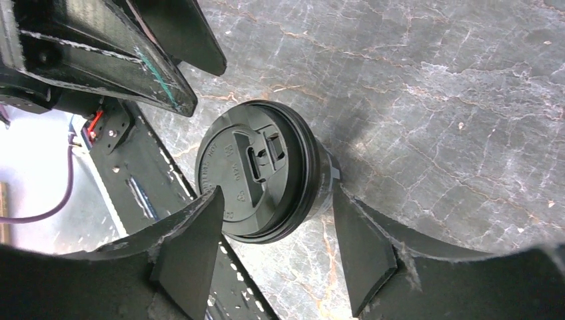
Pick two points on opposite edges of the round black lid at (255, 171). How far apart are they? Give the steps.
Physical span ≈ 7.7 cm
Edge pixels: (221, 116), (284, 219)
Span in pixels = √((284 - 221)² + (219 - 116)²) = 121 px
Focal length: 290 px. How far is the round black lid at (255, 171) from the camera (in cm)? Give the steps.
Depth = focal length × physical span / span in pixels = 290 × 7.7 / 121 = 18.5 cm
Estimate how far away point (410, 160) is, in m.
0.23
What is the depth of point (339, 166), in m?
0.26
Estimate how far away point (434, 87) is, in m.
0.23
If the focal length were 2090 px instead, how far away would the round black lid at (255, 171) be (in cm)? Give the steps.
Depth = focal length × physical span / span in pixels = 2090 × 7.7 / 121 = 133.0 cm
